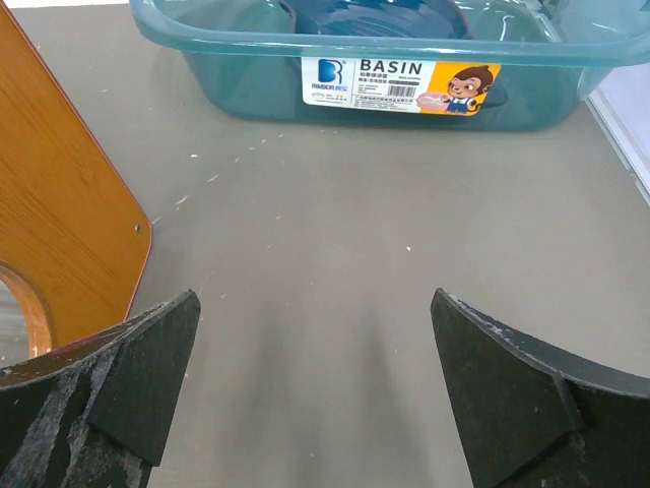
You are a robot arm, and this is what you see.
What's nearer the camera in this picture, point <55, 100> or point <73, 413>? The nearer one is point <73, 413>.
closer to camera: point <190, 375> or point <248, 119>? Point <190, 375> is nearer the lens.
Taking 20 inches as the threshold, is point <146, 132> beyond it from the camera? Nope.
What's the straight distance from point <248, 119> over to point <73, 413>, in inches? ~11.0 inches
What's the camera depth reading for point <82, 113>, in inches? Roughly 12.8 inches from the viewpoint.
